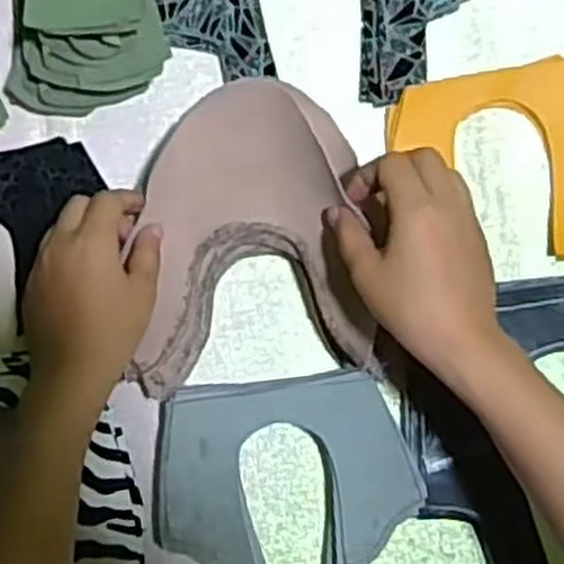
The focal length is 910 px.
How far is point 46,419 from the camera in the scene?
44.1 cm

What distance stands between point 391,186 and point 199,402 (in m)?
0.176

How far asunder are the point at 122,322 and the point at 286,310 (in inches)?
5.39

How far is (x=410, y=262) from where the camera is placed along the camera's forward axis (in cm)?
46.4

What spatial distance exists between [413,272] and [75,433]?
0.188 meters

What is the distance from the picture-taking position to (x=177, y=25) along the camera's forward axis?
575 mm

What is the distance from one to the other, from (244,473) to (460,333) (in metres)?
0.185

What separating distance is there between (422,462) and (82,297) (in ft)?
0.755

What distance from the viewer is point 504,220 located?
0.582m

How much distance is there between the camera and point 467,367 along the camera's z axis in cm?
44.5

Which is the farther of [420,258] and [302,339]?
[302,339]

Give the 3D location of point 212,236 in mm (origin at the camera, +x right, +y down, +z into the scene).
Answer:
(-42, -27, 546)

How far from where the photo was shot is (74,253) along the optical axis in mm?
475

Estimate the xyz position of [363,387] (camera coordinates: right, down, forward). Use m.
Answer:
(0.049, 0.064, 0.546)

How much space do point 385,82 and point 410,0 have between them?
0.053 meters

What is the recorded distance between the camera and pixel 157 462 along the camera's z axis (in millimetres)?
556

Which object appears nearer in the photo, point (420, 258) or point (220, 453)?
point (420, 258)

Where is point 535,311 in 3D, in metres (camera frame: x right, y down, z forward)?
(0.154, 0.018, 0.557)

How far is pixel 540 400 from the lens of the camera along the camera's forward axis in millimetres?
436

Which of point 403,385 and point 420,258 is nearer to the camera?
point 420,258

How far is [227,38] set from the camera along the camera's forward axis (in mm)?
576
